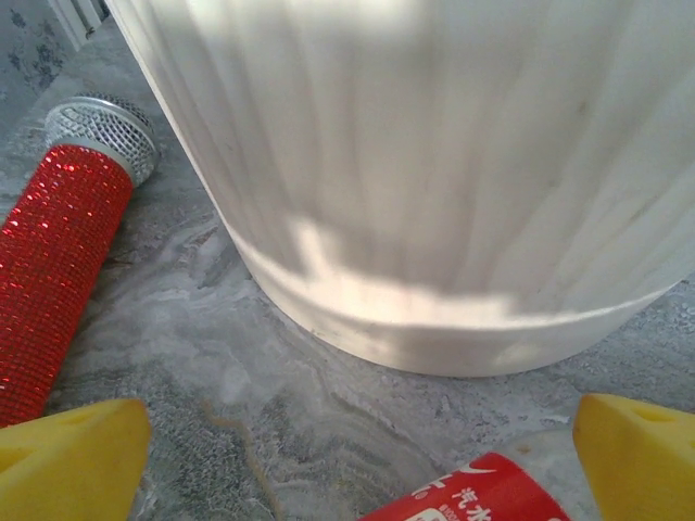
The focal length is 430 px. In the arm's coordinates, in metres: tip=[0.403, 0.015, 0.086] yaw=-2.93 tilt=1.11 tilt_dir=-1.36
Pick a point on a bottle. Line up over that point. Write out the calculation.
Bottle: at (471, 494)
Spot straight below the gripper: (360, 484)
Error right in the picture: about 0.027 m
Error up in the picture: about -0.012 m
Picture right, in the arm's axes = (cos(yaw), sin(yaw)) = (cos(-2.93), sin(-2.93)) = (-0.978, -0.210)
Picture up, in the arm's axes = (-sin(yaw), cos(yaw)) = (0.210, -0.978)
Move = error right * picture right + error up * picture up = 0.027 * (-0.978, -0.210) + (-0.012) * (0.210, -0.978) = (-0.029, 0.006) m
Target = tip + move = (0.403, 0.015) + (-0.029, 0.006) = (0.374, 0.021) m
Length of the move = sqrt((-0.029)^2 + 0.006^2) = 0.030 m
Lined up already (within 0.02 m)? 0.030 >= 0.02, so no
